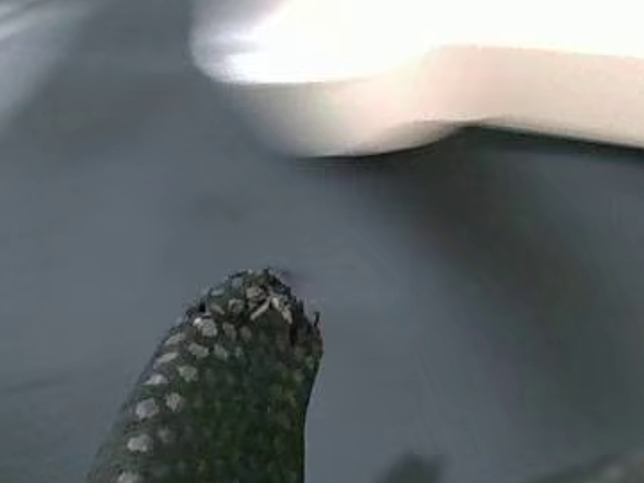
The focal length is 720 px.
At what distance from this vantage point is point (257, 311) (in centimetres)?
9.5

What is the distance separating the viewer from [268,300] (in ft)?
0.318

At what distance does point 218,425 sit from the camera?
3.17 inches

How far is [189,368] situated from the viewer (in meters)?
0.084

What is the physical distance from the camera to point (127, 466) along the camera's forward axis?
0.076 metres

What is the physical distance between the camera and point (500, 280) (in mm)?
174

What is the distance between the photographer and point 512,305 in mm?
170

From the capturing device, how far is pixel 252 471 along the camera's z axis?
80 mm

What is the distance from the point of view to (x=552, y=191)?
18.9 centimetres
